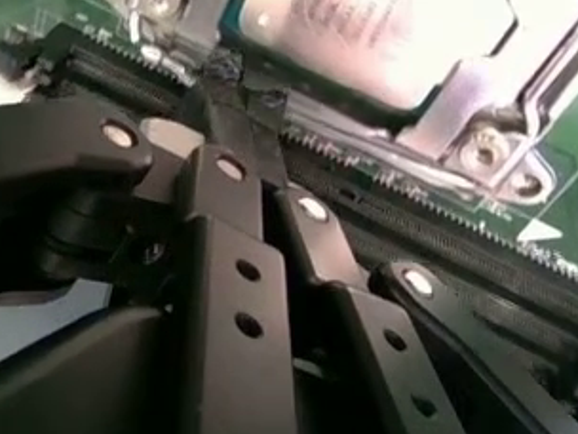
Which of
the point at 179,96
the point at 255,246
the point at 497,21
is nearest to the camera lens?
the point at 255,246

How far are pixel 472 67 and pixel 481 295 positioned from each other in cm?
5.8

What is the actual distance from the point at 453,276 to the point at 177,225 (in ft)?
0.29

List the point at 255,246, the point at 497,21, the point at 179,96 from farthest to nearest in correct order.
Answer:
the point at 179,96, the point at 497,21, the point at 255,246

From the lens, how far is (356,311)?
0.10m

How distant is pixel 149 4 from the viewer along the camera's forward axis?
148 millimetres

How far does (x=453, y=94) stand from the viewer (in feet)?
0.47

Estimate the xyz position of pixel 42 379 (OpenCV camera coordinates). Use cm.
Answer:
(-2.3, 1.6, 7.0)

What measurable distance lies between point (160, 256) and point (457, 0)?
6.6 cm

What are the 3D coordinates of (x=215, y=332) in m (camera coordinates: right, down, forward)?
(-0.008, 0.012, 0.079)

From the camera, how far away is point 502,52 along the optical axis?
0.14 metres

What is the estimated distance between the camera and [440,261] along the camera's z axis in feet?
0.58

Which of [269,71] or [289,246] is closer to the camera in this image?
[289,246]

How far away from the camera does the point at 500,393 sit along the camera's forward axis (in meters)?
0.11

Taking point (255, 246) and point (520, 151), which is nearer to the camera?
point (255, 246)

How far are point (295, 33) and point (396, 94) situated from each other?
0.072ft

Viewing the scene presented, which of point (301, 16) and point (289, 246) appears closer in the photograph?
point (289, 246)

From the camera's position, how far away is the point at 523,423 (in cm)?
10.5

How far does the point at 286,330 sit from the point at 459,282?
96 millimetres

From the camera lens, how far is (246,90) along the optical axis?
15.5 cm

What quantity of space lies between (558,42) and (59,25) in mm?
100

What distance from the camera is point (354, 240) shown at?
0.578 ft

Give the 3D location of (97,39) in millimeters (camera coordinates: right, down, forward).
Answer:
(-42, -40, 162)
